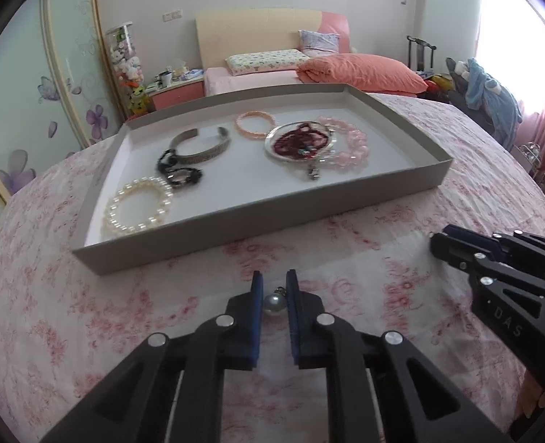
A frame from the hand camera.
How far does the silver cuff seen at (x=199, y=150) sit from the pearl earring seen at (x=274, y=303)? A rough figure will do. Write numbers in words.
eighteen centimetres
If you measured straight from the spot at (x=127, y=151) to the grey tray seen at (x=261, y=212) with a ruler, what would you get? A rough figure will do. Write numbers in words.
twenty-two centimetres
what is distance of the grey tray seen at (x=261, y=212) to the camera
A rough figure will do. Write numbers in words.
thirteen centimetres
